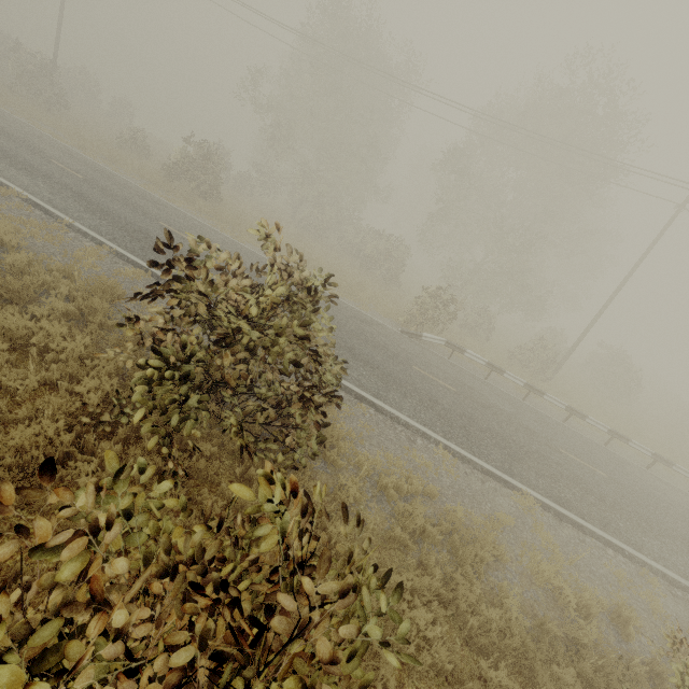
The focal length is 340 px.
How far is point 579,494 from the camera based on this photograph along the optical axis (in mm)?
9953

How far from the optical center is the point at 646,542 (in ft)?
30.7

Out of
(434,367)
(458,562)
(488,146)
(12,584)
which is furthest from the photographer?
(488,146)

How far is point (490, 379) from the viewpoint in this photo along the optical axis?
16797 millimetres

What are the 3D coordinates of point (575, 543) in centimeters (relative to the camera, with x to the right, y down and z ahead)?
(550, 473, 821)

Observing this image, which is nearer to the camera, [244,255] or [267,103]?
[244,255]

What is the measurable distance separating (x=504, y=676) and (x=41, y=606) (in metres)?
5.09

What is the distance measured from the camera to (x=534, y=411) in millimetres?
14797

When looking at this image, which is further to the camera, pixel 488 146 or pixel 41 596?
pixel 488 146

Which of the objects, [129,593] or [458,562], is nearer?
[129,593]

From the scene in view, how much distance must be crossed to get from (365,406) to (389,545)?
395cm

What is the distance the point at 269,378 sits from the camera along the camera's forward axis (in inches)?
213

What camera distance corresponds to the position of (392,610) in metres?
1.91

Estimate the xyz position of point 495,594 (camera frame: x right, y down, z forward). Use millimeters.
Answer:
(2619, 4334, 5965)

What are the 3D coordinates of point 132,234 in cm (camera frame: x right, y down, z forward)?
(-727, -379, 1184)

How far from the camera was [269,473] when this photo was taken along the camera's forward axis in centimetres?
161

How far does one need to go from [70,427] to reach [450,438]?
8396mm

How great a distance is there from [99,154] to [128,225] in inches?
515

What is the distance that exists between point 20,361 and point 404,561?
24.2ft

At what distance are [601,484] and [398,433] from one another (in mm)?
7544

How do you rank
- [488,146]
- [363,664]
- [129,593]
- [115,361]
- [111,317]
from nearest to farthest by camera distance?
[129,593] < [363,664] < [115,361] < [111,317] < [488,146]

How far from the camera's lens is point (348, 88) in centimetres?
2331

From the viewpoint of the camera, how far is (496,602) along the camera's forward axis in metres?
5.86
